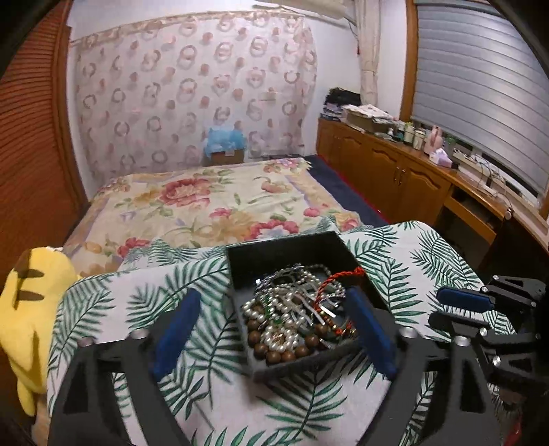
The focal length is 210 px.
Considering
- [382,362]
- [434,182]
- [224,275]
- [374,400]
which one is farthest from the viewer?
[434,182]

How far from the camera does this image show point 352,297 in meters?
0.10

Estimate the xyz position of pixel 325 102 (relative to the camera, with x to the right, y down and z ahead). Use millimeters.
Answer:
(534, -1369, 1851)

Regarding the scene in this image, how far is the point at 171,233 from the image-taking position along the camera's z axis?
0.72m

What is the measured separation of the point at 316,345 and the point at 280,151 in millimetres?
2063

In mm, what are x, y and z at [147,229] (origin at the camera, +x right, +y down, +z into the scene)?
(-510, -19, 739)

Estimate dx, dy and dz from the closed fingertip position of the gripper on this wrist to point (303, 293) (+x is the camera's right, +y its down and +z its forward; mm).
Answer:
(31, 29, 87)

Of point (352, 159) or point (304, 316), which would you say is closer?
point (304, 316)

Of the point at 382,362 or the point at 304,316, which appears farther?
the point at 304,316

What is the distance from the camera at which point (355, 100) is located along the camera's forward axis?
1.65 m

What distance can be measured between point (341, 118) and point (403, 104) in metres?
0.63

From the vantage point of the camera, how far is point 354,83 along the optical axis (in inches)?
67.52

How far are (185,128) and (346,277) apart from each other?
1.91m

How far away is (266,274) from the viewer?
0.24m

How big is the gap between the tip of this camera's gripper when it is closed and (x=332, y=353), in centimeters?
7.7

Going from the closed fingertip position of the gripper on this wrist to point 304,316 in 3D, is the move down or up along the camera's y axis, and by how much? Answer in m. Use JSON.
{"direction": "down", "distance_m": 0.046}

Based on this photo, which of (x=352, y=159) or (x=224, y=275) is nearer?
(x=224, y=275)

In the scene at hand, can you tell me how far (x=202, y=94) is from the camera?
1468mm

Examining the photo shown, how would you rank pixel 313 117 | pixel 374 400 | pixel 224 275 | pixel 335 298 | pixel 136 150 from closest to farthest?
pixel 374 400 < pixel 335 298 < pixel 224 275 < pixel 136 150 < pixel 313 117

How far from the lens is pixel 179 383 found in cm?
14.4

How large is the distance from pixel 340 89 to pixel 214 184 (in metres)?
1.63

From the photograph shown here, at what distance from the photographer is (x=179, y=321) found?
0.08 m

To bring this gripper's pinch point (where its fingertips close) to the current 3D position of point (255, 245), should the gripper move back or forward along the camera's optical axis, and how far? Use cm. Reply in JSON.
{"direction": "forward", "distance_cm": 8.7}

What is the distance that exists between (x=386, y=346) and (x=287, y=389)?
135 mm

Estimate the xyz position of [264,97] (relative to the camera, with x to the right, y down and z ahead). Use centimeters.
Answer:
(-8.7, -126.0, 165.8)

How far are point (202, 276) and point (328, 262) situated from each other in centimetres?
15.4

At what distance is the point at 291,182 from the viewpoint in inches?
44.21
